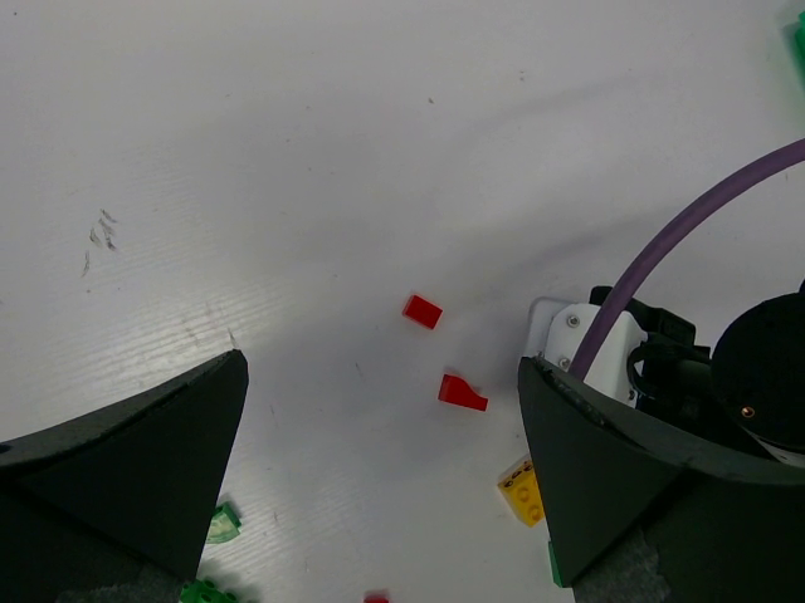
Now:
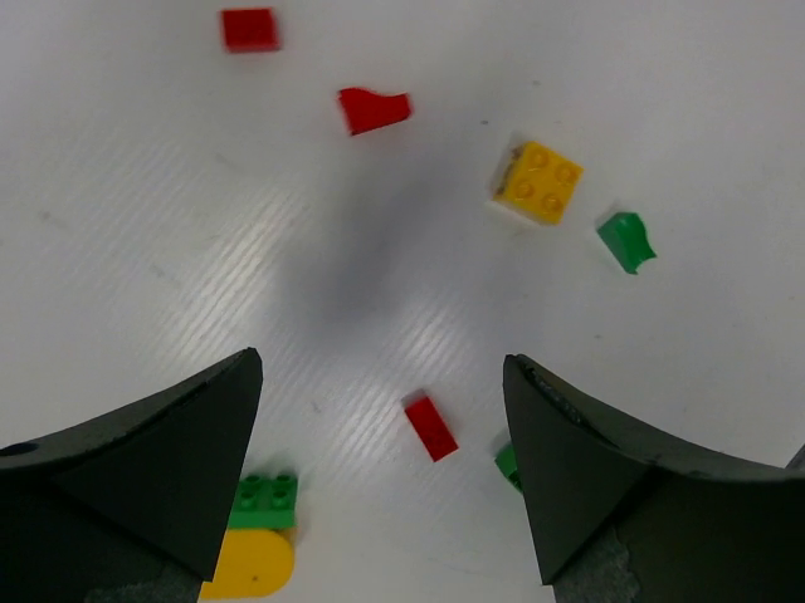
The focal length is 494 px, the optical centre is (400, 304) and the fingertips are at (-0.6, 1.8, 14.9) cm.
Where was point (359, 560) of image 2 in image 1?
out of view
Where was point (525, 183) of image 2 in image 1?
[525, 491]
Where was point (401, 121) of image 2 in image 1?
[475, 409]
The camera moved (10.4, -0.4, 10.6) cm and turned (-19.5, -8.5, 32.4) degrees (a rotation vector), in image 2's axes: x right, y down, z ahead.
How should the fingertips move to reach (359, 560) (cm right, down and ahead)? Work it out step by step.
Same point in image 1: out of view, so can't triangulate
Estimated depth ≈ 28.6 cm
Right of the camera ≈ -2.4 cm
Down from the camera ≈ 15.0 cm
Offset = (right, down, depth) - fingertips = (-2.4, 15.0, 28.6) - (-0.6, 1.8, 14.9) = (-1.8, 13.2, 13.7) cm
Between the fingers? no
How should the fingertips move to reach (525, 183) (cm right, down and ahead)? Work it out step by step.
Same point in image 1: (525, 491)
Lens distortion: small
Corrected for the turn = (525, 491) rotated by (19.5, 8.5, -32.4) degrees = (634, 212)
Parallax in x = 634 - 525 = 109 px
Pixels from centre = 634 - 400 = 234 px
Depth = (focal length · move right - pixels from centre · move ahead) / parallax = (494 · 10.4 - 234 · 10.6) / 109 = (5137.6 - 2480.4) / 109 = 2657.2 / 109 = 24.4 cm
Right of the camera = (x - centre x) · depth / focal length = (525 - 400) · 24.4 / 494 = 6.2 cm
Down from the camera = (y - centre y) · depth / focal length = (183 - 304) · 24.4 / 494 = -6.0 cm
Offset = (right, down, depth) - fingertips = (6.2, -6.0, 24.4) - (-0.6, 1.8, 14.9) = (6.8, -7.8, 9.5) cm
Between the fingers? no
